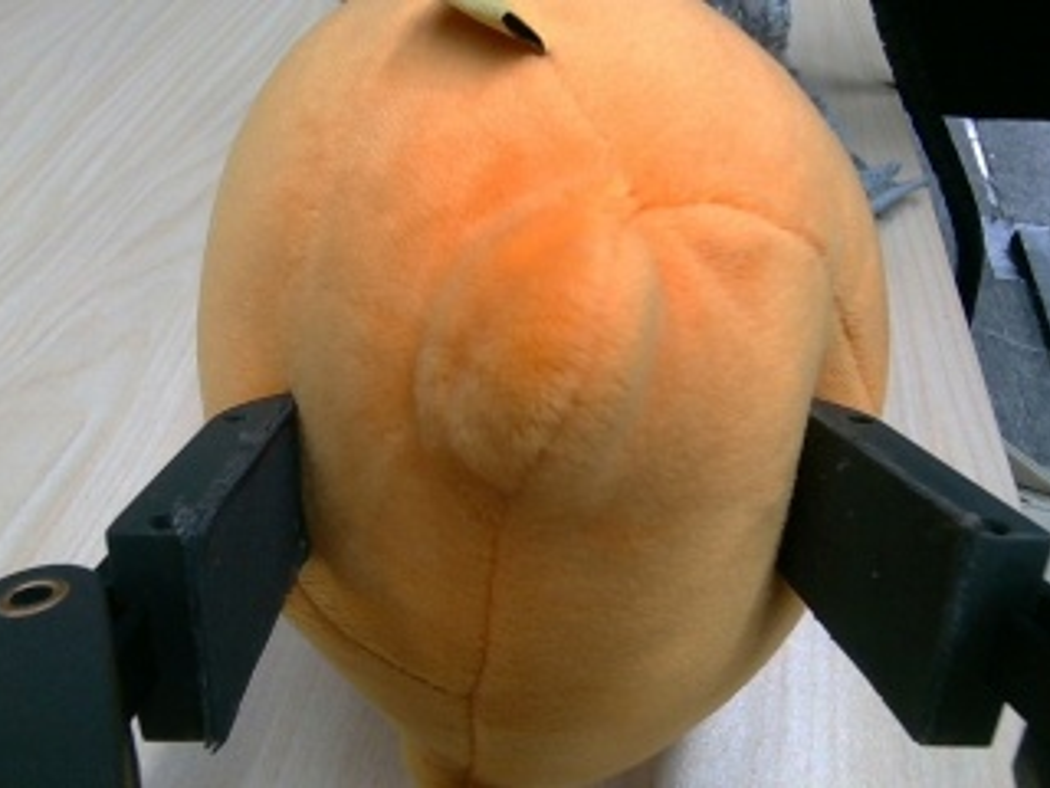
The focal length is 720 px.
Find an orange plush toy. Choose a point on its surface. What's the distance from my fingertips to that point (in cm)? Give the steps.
Where the fingertips would meet: pixel (533, 441), depth ≈ 11.4 cm
Orange plush toy: pixel (543, 277), depth ≈ 6.9 cm
Ahead = object depth − fingertip depth = 6.9 − 11.4 = -4.5 cm
Right of the fingertips ≈ -0.3 cm
Down from the fingertips ≈ -1.9 cm
Straight-line distance = √(ahead² + right² + down²) = √((-4.5)² + (-0.3)² + (-1.9)²) = 4.9 cm
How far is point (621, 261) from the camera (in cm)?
7.0
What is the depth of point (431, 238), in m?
0.076
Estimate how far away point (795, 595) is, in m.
0.097
